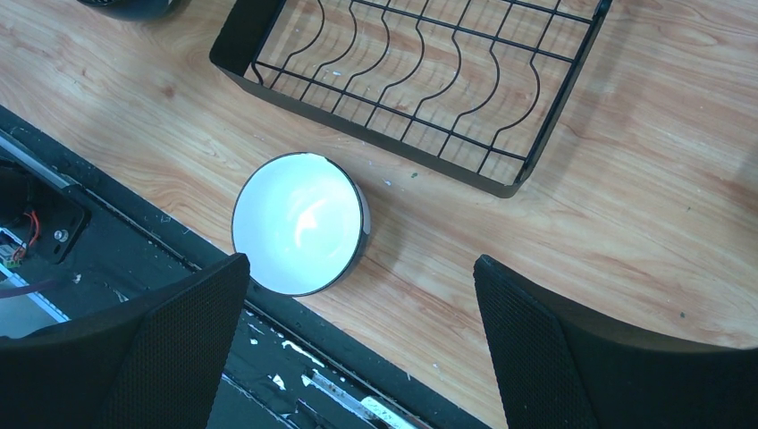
Is the white bowl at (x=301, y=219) within a radius of 8.3 cm around the gripper fingertips? Return a boolean.
false

